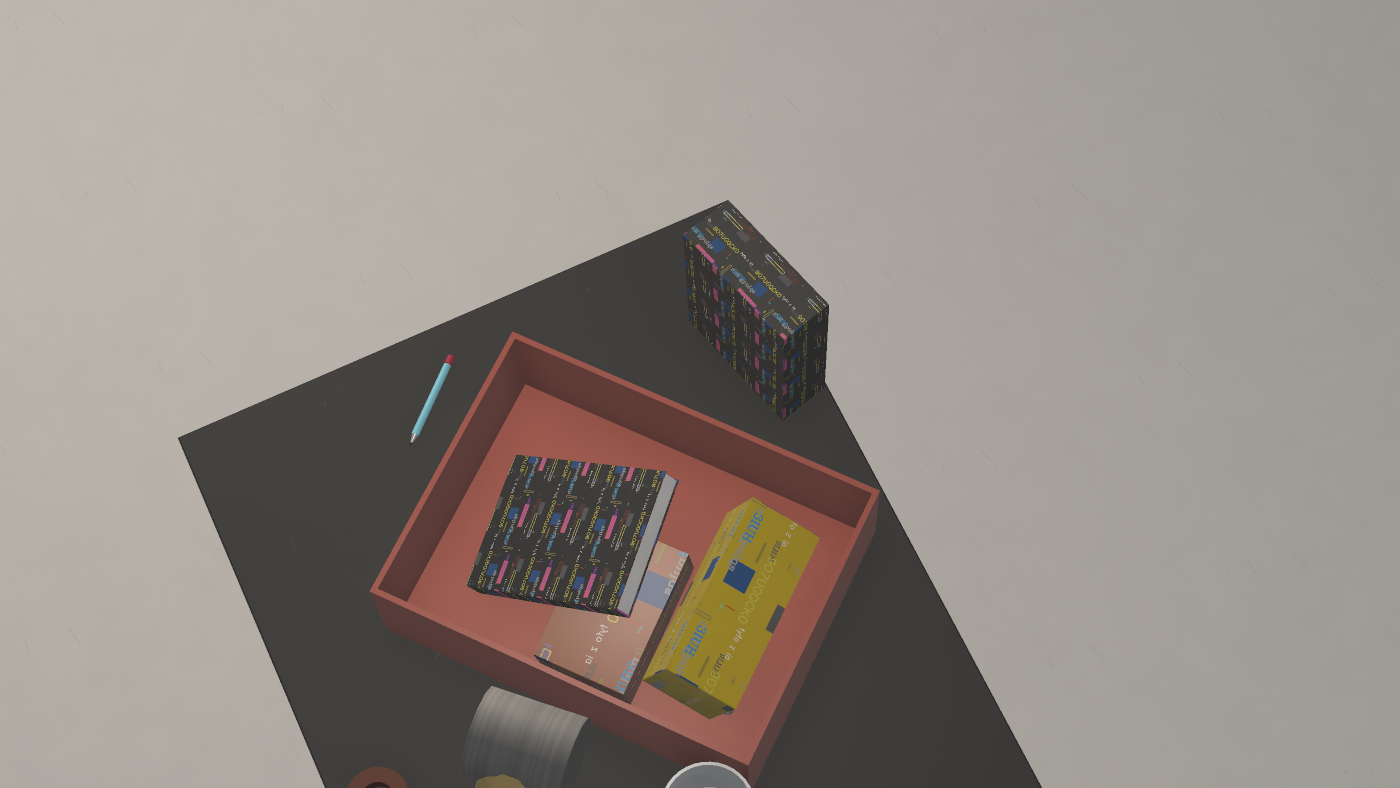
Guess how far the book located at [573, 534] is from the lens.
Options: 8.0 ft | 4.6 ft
8.0 ft
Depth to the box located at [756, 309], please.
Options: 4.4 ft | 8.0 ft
8.0 ft
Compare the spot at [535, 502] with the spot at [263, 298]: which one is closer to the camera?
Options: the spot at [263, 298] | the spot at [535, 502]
the spot at [535, 502]
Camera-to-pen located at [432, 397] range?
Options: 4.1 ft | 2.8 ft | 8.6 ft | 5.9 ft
8.6 ft
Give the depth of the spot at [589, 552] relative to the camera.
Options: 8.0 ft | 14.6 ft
8.0 ft
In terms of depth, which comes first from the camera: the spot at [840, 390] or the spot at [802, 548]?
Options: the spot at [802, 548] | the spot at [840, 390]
the spot at [802, 548]
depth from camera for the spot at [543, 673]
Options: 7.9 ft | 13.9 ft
7.9 ft
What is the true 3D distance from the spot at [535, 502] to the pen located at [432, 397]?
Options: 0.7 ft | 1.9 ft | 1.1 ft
0.7 ft
